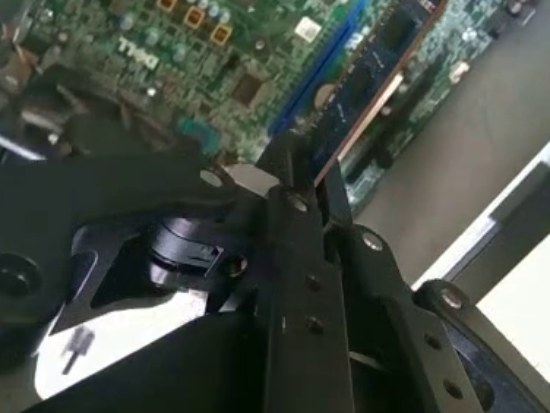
(1) Looking at this photo, would you say the spot at pixel (x=147, y=372) is nearer to the camera than the ram at (x=383, y=57)? True or false?
Solution: true
(2) Looking at this photo, would you say the spot at pixel (x=539, y=113) is nearer to the camera than the spot at pixel (x=223, y=32)? True or false?
Solution: true
(3) Looking at this photo, would you say the spot at pixel (x=392, y=75) is nearer to the camera than the spot at pixel (x=130, y=54)? True or false?
Solution: true
(4) Looking at this photo, would you say the spot at pixel (x=199, y=85) is nearer to the camera than the spot at pixel (x=221, y=235)? True or false?
Solution: false
(5) what's the real distance the spot at pixel (x=147, y=372) to the ram at (x=383, y=57)
Solution: 3.6 inches
